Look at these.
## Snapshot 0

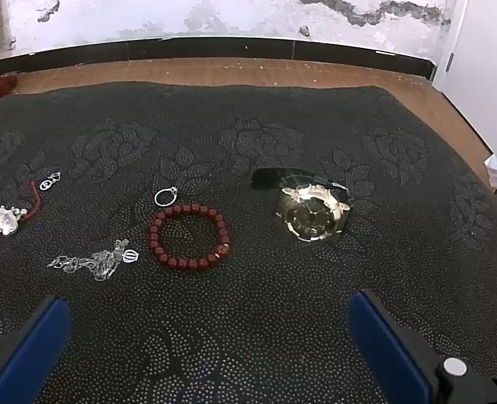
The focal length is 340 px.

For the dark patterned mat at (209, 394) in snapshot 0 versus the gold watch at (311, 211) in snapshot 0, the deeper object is the gold watch.
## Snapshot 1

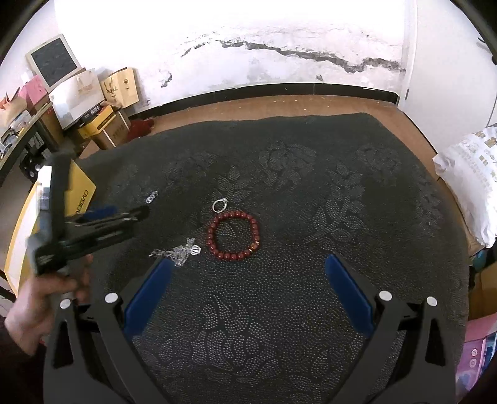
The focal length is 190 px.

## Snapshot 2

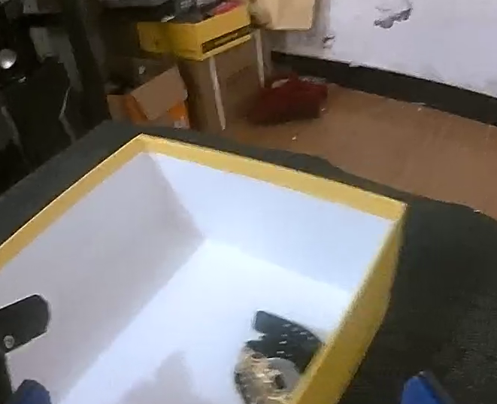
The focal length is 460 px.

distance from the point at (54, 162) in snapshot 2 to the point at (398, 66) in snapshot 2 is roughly 1299 mm
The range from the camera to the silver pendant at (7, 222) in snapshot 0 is 254 mm.
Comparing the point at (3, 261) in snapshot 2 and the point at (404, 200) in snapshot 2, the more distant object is the point at (404, 200) in snapshot 2.
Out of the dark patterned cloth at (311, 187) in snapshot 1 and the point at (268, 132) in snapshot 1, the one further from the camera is the point at (268, 132) in snapshot 1.
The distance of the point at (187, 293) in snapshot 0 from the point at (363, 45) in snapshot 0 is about 1664 mm.
